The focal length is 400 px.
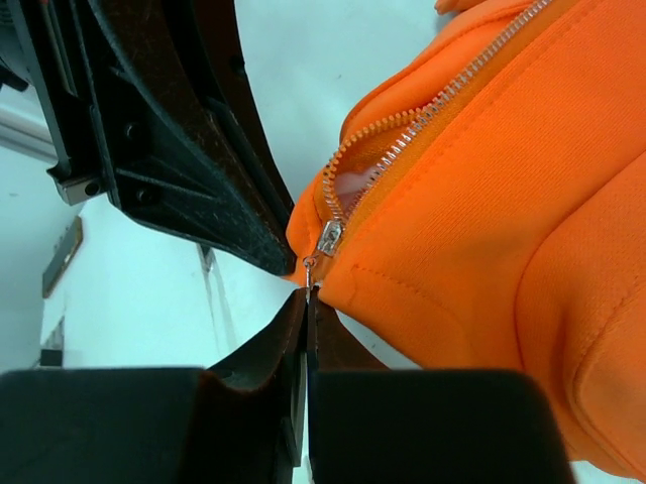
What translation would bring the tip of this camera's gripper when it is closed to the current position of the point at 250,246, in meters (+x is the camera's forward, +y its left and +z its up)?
(0.017, 0.026, 0.019)

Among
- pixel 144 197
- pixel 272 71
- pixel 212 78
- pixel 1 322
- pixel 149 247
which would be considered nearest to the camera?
pixel 212 78

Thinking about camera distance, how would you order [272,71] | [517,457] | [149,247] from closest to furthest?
[517,457] → [272,71] → [149,247]

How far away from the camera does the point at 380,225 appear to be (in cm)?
11.9

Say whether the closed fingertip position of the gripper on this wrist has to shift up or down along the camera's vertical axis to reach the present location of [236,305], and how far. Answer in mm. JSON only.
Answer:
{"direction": "down", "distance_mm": 36}

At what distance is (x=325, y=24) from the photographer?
1.270ft

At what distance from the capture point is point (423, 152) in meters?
0.113

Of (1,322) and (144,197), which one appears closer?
(144,197)

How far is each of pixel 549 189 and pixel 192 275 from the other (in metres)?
0.393

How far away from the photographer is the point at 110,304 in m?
0.587

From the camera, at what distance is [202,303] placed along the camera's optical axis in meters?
0.408

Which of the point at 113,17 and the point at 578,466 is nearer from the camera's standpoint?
the point at 113,17

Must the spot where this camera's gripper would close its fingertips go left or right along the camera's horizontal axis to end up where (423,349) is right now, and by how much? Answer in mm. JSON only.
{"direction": "right", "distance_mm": 36}

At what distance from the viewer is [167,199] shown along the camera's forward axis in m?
0.177

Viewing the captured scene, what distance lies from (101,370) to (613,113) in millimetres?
123

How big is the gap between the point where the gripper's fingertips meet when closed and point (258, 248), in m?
0.032

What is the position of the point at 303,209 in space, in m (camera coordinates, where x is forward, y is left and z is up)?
(0.155, 0.008, 0.014)

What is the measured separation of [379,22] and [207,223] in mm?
258

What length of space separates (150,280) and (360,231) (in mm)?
454

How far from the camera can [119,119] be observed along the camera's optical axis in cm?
15.1

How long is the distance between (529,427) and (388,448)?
0.011 m

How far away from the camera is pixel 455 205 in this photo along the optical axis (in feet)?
0.366

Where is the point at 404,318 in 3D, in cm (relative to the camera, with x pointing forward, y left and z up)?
(12.3, -2.4, -2.3)

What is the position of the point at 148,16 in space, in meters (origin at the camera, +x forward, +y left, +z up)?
(0.131, 0.058, 0.076)

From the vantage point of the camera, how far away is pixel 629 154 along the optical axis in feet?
0.337

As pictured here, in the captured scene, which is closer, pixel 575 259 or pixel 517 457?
pixel 517 457
